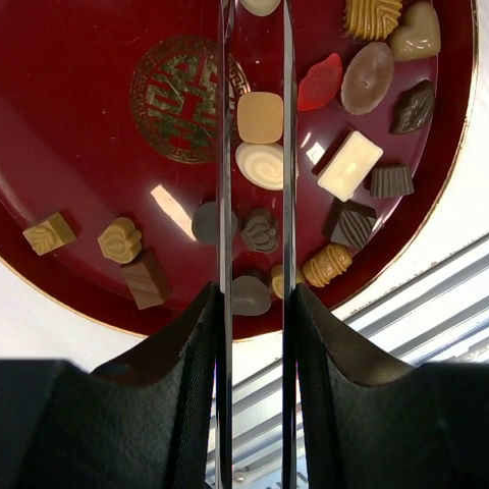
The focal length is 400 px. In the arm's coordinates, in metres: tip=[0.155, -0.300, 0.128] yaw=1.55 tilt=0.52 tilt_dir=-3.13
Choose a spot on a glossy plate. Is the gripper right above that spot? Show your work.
Glossy plate: at (82, 102)
Where the gripper would land: (260, 220)
Gap right in the picture ≈ -0.103 m
Gap up in the picture ≈ 0.067 m
Picture right, in the arm's axes = (cos(yaw), sin(yaw)) = (cos(1.55), sin(1.55)) = (0.021, 1.000)
Picture up, in the arm's axes = (-sin(yaw), cos(yaw)) = (-1.000, 0.021)
Move = gap right * picture right + gap up * picture up = -0.103 * (0.021, 1.000) + 0.067 * (-1.000, 0.021) = (-0.069, -0.102) m
New position = tip + move = (0.155, -0.300) + (-0.069, -0.102) = (0.086, -0.402) m
Distance to move = sqrt((-0.069)^2 + (-0.102)^2) = 0.123 m
Lined up (within 0.02 m)? 0.123 >= 0.02, so no
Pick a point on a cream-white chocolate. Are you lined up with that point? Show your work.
Cream-white chocolate: at (356, 158)
Where the gripper would land: (260, 220)
Gap right in the picture ≈ 0.054 m
Gap up in the picture ≈ 0.037 m
Picture right, in the arm's axes = (cos(yaw), sin(yaw)) = (cos(1.55), sin(1.55)) = (0.021, 1.000)
Picture up, in the arm's axes = (-sin(yaw), cos(yaw)) = (-1.000, 0.021)
Move = gap right * picture right + gap up * picture up = 0.054 * (0.021, 1.000) + 0.037 * (-1.000, 0.021) = (-0.036, 0.055) m
New position = tip + move = (0.155, -0.300) + (-0.036, 0.055) = (0.119, -0.245) m
Distance to move = sqrt((-0.036)^2 + 0.055^2) = 0.066 m
Lined up (within 0.02 m)? 0.066 >= 0.02, so no
